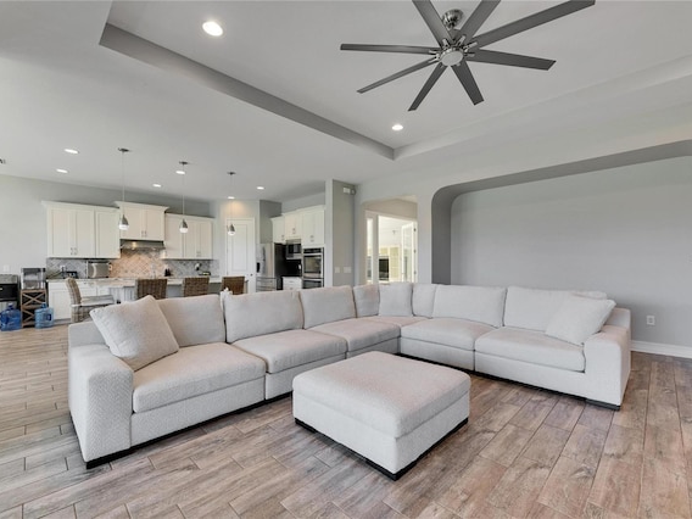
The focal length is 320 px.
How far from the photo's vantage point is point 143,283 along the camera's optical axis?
4381 millimetres

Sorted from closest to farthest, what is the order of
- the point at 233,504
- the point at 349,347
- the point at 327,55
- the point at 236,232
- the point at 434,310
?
the point at 233,504 < the point at 327,55 < the point at 349,347 < the point at 434,310 < the point at 236,232

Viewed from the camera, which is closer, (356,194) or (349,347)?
(349,347)

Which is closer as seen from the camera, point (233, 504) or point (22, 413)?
point (233, 504)

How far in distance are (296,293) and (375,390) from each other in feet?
6.43

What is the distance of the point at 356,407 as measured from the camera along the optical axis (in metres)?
1.86

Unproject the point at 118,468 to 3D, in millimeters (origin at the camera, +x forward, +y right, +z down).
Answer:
(1814, -1286, 1183)

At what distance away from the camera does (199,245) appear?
784 centimetres

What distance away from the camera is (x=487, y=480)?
1.72 metres

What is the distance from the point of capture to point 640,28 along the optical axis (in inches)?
95.7

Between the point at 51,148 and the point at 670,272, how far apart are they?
26.6ft

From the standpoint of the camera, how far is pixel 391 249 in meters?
9.26

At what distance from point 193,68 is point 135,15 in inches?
21.5

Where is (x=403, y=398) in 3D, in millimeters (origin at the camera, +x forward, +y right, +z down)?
(1834, 328, 793)

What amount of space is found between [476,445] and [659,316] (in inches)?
142

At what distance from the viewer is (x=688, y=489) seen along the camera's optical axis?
1.65 m

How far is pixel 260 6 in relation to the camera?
7.05 feet

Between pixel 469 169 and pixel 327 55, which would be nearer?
pixel 327 55

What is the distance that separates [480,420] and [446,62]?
8.65 ft

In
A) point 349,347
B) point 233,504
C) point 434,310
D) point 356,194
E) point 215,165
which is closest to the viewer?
point 233,504

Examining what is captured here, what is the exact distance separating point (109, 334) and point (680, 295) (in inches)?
230

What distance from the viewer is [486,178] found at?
4610 mm

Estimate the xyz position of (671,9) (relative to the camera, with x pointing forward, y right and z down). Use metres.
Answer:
(2.23, 2.24, -1.72)
